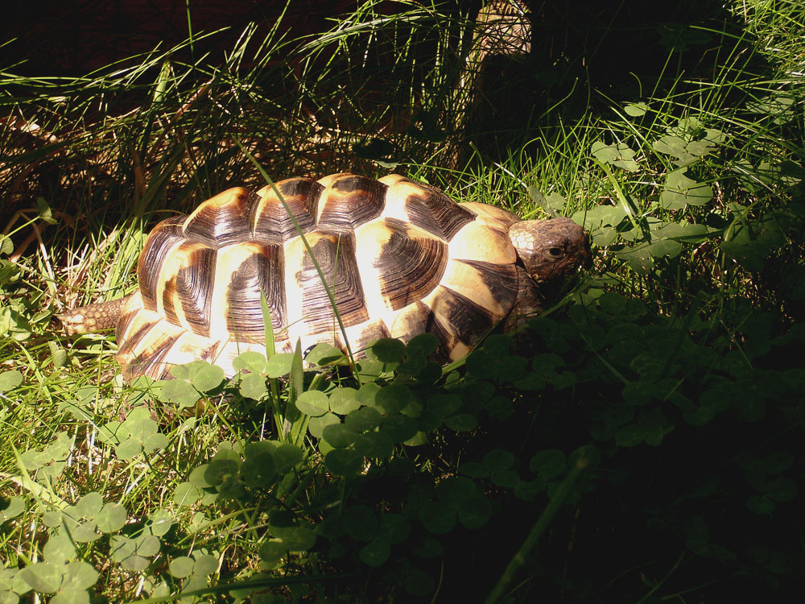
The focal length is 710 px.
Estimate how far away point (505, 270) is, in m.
0.329
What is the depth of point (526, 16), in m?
0.417
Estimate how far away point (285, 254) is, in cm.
31.6
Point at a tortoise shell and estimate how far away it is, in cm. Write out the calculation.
Pixel: (352, 251)
Edges: (127, 303), (513, 248)
Span in pixels = √((513 - 127)² + (303 - 248)²) = 390 px
Physical span ≈ 17.5 cm
Depth = focal length · physical span / span in pixels = 710 · 17.5 / 390 = 31.9 cm
